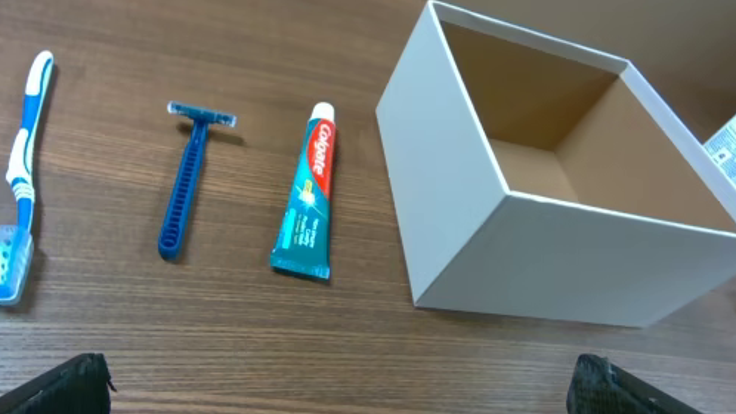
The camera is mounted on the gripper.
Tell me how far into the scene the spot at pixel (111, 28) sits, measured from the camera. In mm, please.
356 mm or so.

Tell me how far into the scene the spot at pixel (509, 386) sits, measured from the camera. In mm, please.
276 mm or so.

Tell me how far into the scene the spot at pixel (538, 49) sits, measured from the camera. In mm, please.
375 mm or so.

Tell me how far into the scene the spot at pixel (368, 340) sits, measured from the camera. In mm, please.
262 mm or so.

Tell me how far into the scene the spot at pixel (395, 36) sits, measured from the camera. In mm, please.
513 mm or so.

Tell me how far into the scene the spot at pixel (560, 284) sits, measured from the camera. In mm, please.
285 mm or so.

